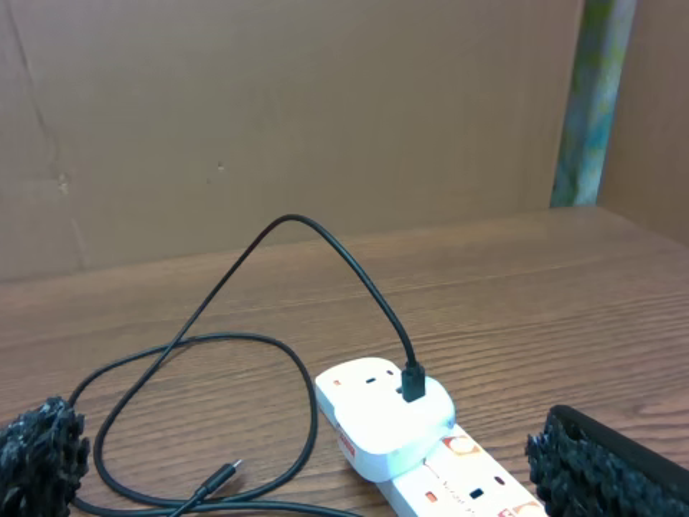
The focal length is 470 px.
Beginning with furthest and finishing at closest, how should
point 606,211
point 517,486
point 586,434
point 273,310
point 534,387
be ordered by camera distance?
point 606,211 → point 273,310 → point 534,387 → point 517,486 → point 586,434

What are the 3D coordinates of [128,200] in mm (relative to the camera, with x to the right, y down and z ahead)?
(-269, -72, 563)

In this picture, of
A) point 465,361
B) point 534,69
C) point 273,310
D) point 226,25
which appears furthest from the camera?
point 534,69

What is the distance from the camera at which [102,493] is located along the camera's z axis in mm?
288

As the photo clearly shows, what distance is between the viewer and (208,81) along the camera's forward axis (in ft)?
1.74

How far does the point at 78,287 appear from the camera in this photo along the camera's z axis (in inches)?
21.21

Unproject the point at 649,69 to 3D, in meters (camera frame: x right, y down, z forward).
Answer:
(0.372, -0.231, 0.587)

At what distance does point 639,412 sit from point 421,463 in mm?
177

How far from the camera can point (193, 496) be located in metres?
0.27

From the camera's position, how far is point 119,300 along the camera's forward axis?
1.659 ft

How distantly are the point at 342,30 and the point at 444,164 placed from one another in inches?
8.45

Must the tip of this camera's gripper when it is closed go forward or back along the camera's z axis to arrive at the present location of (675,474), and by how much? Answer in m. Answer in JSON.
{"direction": "back", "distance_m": 0.026}

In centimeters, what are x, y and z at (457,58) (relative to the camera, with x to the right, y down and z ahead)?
(13.8, -24.7, 58.0)

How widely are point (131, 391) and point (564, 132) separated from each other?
0.62 metres

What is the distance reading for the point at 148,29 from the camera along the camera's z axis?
49.5 centimetres

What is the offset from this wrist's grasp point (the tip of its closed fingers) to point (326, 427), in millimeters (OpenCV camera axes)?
(-7, 86, 237)

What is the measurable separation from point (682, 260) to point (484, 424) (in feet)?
1.16

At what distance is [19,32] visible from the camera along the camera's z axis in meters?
0.47

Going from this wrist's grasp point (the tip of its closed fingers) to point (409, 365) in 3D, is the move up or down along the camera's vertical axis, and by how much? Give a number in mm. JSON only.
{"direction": "down", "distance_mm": 27}

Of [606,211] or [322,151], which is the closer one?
[322,151]

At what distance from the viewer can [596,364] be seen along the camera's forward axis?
38.3 cm

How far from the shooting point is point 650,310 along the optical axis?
446 mm

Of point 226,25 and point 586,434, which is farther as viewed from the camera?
point 226,25

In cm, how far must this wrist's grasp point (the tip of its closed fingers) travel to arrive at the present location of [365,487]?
22.2

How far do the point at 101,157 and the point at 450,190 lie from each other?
44.9 centimetres

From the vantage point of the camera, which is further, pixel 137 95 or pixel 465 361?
pixel 137 95

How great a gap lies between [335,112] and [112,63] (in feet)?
0.85
